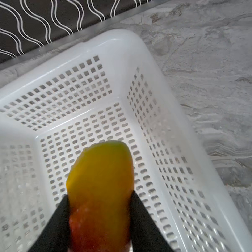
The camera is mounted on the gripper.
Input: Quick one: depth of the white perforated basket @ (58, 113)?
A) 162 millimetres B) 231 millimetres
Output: B
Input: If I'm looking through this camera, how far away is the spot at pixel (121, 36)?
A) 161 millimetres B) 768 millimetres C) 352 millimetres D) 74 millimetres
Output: A
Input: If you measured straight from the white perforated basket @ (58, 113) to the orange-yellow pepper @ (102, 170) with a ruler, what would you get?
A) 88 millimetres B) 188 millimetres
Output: B
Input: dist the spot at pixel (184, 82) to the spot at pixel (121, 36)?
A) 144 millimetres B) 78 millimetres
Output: A
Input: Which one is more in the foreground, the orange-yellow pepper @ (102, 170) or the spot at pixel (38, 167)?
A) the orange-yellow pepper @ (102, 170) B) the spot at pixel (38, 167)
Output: A
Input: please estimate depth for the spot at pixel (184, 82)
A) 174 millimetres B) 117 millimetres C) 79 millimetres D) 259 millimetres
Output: D
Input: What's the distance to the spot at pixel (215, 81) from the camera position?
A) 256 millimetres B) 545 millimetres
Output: A
